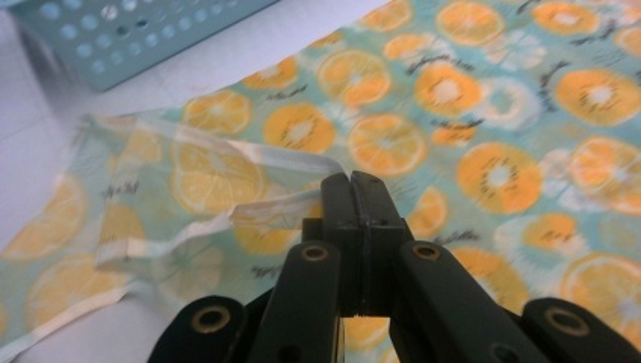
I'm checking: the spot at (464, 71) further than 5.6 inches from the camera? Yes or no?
yes
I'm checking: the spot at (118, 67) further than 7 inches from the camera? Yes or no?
yes
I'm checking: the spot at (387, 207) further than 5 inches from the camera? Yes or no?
no
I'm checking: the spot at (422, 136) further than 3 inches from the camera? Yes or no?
yes
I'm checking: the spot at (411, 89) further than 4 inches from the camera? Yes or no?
yes
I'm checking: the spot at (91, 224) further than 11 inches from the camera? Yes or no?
no
